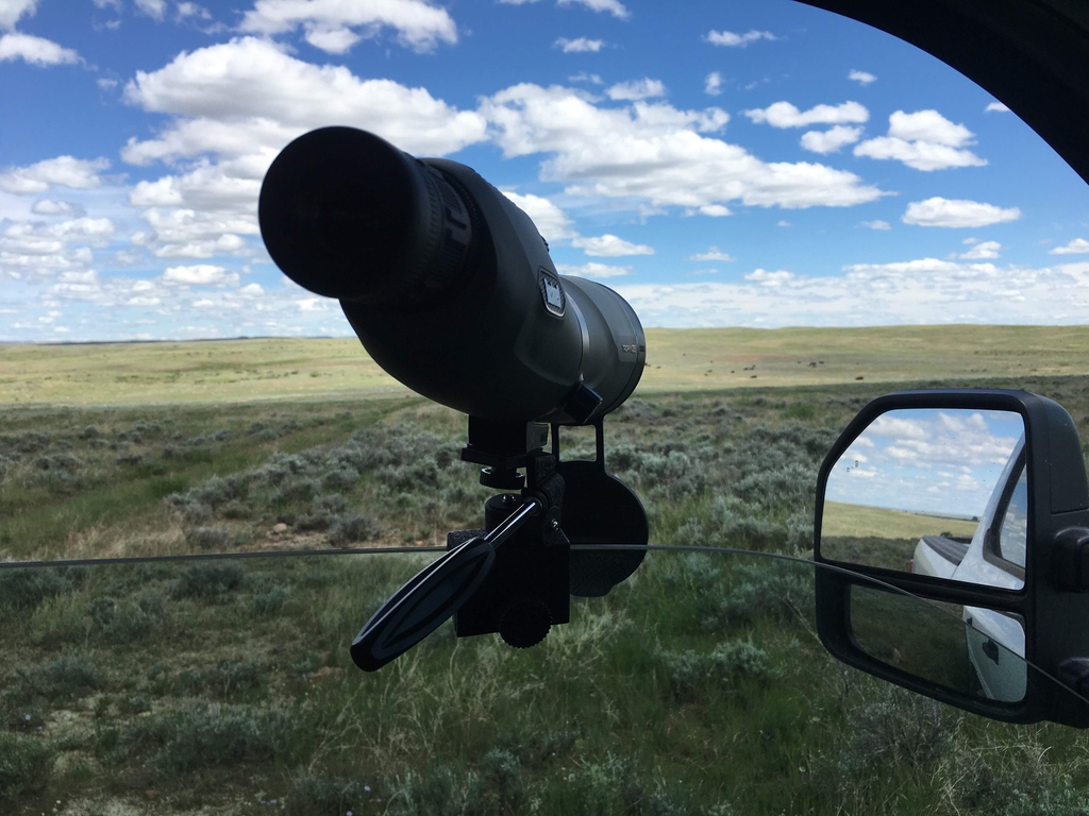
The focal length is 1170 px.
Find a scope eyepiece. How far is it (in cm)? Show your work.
Pixel: (364, 221)
Edges: (266, 182), (468, 260)
Size in pixels = sqrt((468 - 266)^2 + (260 - 182)^2) = 217 px
Physical size: about 6.7 cm
Distance = focal length * physical size / size in pixels = 1170 * 6.7 / 217 = 36.1 cm
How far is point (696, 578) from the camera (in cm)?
44.9
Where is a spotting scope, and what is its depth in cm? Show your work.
Pixel: (471, 362)
Edges: (363, 132), (568, 619)
Size in pixels = sqrt((568 - 363)^2 + (619 - 132)^2) = 528 px
Physical size: about 18.4 cm
Distance = focal length * physical size / size in pixels = 1170 * 18.4 / 528 = 40.8 cm
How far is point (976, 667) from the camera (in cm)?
40.9
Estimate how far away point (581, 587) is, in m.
0.478
